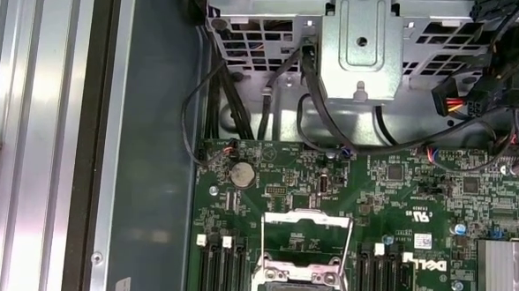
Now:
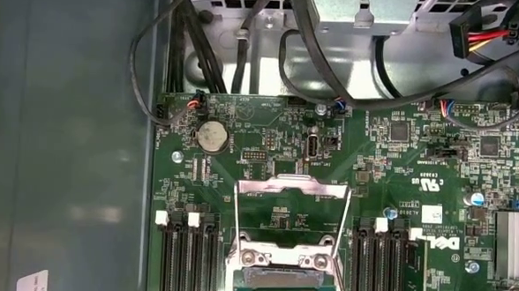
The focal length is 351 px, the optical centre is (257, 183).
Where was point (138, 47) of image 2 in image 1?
[186, 106]
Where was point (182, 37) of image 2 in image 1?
[218, 92]
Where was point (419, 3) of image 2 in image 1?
[410, 69]
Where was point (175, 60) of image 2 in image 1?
[212, 111]
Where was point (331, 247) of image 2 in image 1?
[338, 266]
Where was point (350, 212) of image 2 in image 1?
[354, 239]
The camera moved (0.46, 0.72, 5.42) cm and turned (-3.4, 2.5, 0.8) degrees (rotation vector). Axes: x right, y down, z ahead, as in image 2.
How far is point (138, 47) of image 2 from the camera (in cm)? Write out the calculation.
In image 1: (186, 106)
Lens distortion: small
Without the rotation = (186, 106) rotated by (3.4, -2.5, -0.8) degrees = (167, 84)
Parallax in y = 84 − 47 = 37 px
Pixels from centre = 84 − 183 = -99 px
Depth = (focal length × move down − pixels from centre × move ahead) / parallax = (351 × 0.72 − (-99) × 5.42) / 37 = (252.72 − (-536.58)) / 37 = 789.3 / 37 = 21.3 cm
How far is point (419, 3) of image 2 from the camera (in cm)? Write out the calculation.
In image 1: (410, 69)
Lens distortion: small
Without the rotation = (410, 69) rotated by (3.4, -2.5, -0.8) degrees = (393, 46)
Parallax in y = 46 − 3 = 43 px
Pixels from centre = 46 − 183 = -137 px
Depth = (focal length × move down − pixels from centre × move ahead) / parallax = (351 × 0.72 − (-137) × 5.42) / 43 = (252.72 − (-742.54)) / 43 = 995.26 / 43 = 23.1 cm
